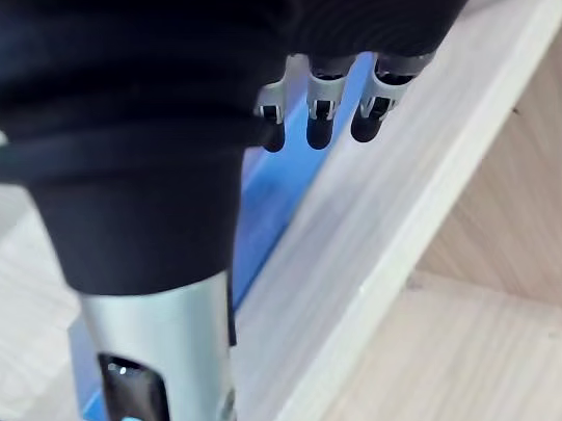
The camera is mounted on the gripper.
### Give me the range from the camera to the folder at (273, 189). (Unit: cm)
about 24.2 cm

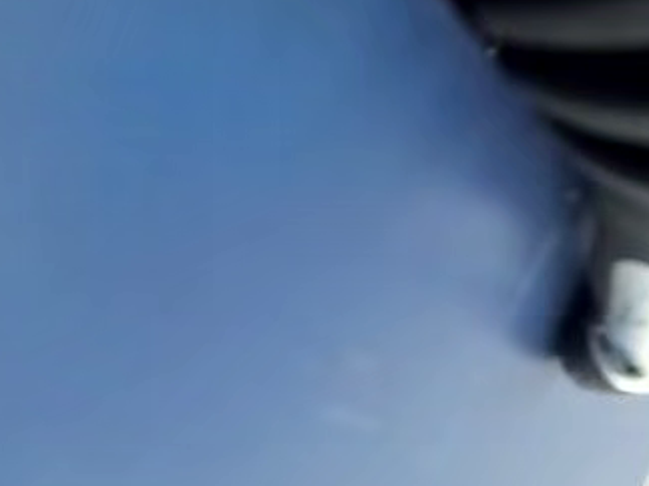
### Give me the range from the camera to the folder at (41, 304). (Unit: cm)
about 6.1 cm

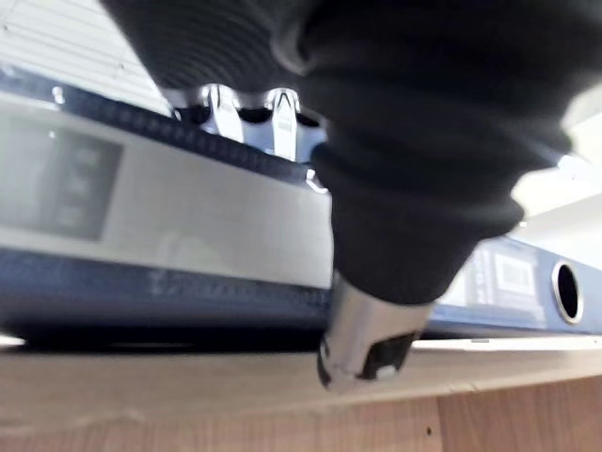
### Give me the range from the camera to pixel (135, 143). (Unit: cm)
about 7.7 cm

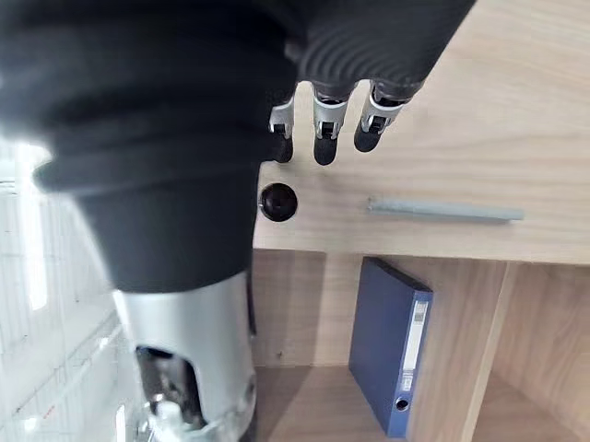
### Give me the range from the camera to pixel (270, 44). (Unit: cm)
about 6.1 cm

